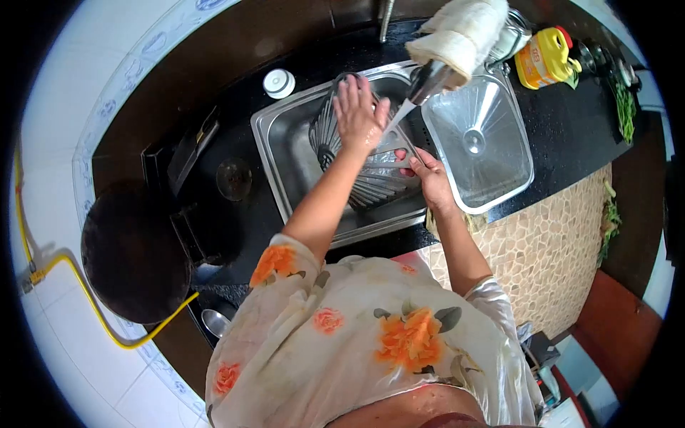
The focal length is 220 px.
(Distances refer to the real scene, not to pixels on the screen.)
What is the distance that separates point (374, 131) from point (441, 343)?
356 mm

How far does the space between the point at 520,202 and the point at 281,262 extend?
65.7 centimetres

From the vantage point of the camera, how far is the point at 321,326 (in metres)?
0.204

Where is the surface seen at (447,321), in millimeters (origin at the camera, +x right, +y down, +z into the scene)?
(122, 130, 217)

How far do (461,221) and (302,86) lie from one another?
0.482 meters

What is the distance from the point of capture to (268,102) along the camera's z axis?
506mm

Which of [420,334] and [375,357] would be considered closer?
[375,357]

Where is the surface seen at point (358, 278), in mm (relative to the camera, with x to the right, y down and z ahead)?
(18, 93, 299)

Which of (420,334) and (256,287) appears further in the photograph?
(256,287)

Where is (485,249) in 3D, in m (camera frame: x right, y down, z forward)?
(0.943, 0.257, 1.249)

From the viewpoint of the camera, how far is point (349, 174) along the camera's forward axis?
15.17 inches

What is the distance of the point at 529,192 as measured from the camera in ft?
1.617

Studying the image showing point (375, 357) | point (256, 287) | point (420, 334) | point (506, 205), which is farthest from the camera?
point (506, 205)

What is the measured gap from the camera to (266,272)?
0.914 feet

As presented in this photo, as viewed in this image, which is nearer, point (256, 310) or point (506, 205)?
point (256, 310)

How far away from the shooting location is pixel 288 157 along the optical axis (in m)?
0.666

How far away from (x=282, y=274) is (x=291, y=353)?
11.8cm

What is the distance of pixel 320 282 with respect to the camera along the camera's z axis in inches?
11.28

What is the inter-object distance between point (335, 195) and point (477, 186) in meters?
0.414

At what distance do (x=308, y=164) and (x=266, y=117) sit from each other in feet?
0.740

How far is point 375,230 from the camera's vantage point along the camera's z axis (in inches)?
22.27

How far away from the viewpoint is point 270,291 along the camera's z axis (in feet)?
0.788

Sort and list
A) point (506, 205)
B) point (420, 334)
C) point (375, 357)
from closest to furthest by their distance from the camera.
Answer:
point (375, 357) < point (420, 334) < point (506, 205)
